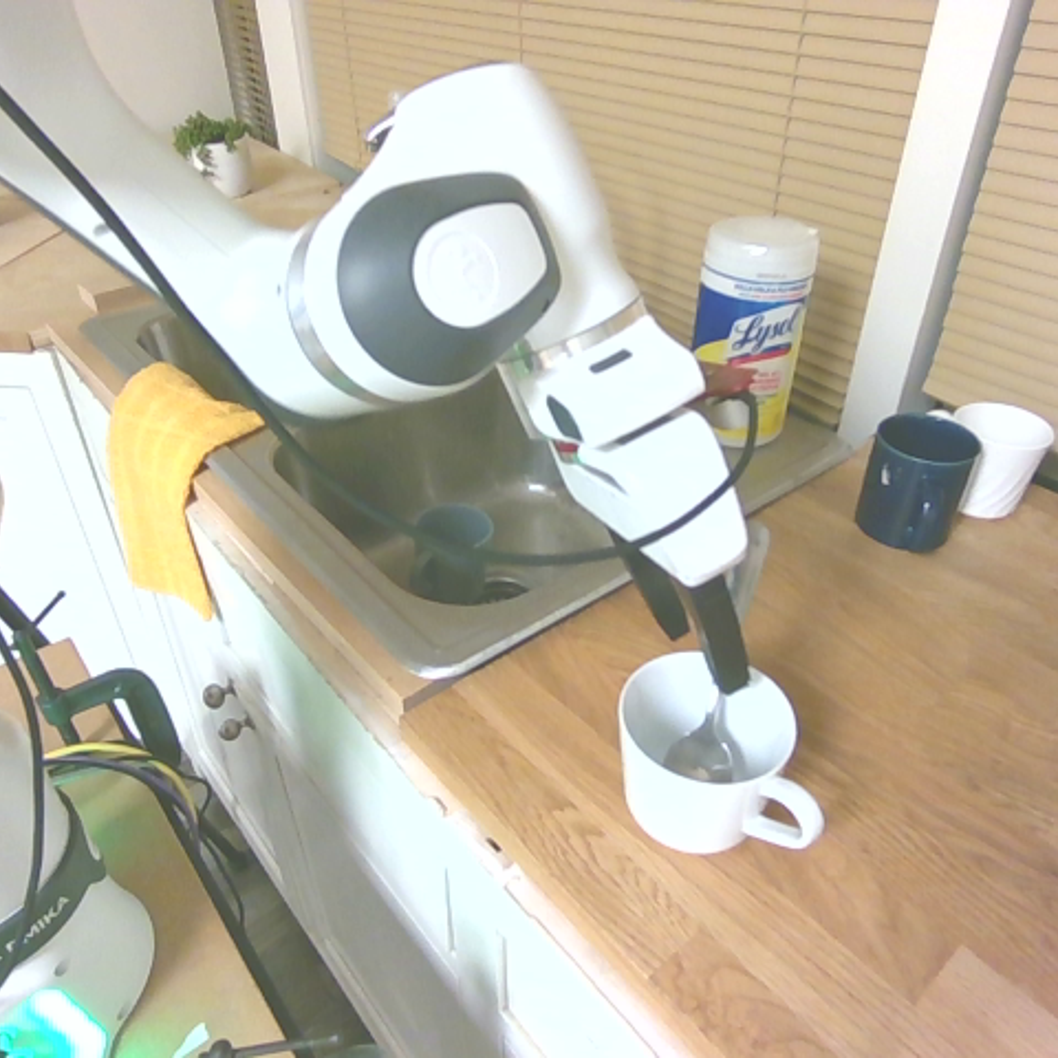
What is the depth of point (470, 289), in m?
0.35
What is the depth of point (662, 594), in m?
0.56
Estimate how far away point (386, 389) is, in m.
0.40
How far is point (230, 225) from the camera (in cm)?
42.0
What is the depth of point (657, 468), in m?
0.39
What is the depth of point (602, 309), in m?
0.43
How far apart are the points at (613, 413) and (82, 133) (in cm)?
25.3
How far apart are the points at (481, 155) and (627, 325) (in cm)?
10.8
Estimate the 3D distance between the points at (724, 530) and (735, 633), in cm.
9.0
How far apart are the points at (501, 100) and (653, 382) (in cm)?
14.6
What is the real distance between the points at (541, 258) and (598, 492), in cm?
16.3
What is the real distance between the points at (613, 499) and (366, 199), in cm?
20.5
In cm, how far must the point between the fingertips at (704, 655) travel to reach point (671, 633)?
4.0
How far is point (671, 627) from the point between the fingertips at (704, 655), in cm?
4.1
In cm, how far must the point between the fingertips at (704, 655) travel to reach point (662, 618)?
4.3
